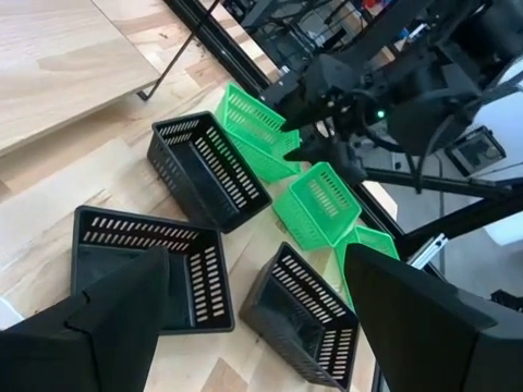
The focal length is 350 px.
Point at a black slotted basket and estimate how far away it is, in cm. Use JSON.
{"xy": [294, 310], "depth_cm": 48.6}
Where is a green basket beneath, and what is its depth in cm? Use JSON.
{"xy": [369, 235], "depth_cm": 62.3}
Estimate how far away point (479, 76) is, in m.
0.345
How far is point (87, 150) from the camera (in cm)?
40.5
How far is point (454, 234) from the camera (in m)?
0.667
